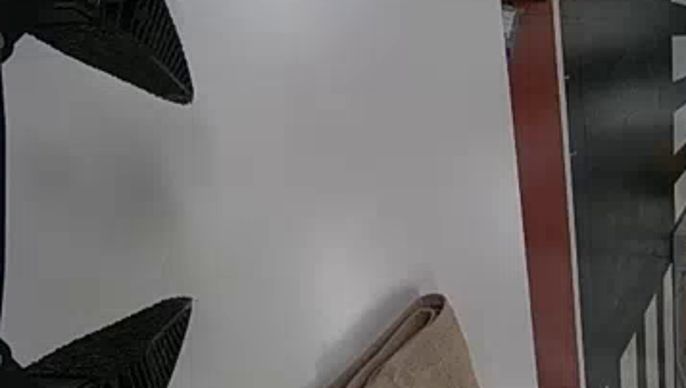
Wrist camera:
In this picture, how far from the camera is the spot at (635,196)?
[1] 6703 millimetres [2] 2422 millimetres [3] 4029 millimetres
3
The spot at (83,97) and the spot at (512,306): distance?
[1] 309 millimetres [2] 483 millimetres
2
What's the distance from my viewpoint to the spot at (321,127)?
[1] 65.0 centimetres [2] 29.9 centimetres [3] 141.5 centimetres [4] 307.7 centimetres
2
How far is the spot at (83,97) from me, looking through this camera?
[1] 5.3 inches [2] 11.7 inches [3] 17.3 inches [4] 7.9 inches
4
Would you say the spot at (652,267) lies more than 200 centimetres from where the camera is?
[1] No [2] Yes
2
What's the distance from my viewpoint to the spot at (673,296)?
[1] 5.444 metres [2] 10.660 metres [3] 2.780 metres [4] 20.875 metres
1
